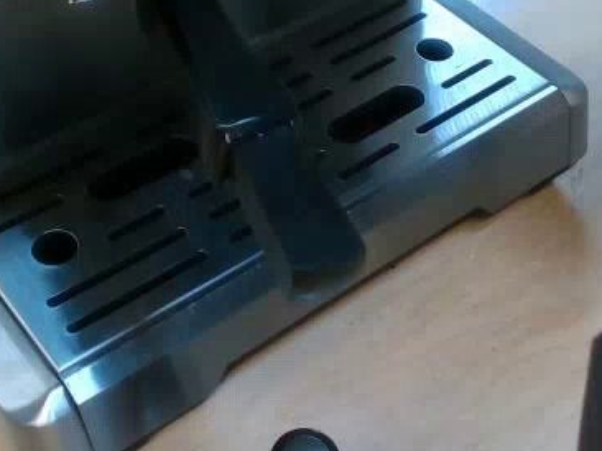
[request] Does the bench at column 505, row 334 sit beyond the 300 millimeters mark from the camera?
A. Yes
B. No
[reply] A
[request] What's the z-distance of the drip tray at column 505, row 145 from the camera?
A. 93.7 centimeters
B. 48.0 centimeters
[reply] B
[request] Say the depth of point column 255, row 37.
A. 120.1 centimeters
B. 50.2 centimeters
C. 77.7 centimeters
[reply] B
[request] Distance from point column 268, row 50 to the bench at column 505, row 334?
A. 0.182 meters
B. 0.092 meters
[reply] A
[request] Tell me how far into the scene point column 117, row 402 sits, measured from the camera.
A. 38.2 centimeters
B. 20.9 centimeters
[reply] A
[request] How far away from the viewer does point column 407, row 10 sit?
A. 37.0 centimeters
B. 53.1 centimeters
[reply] B
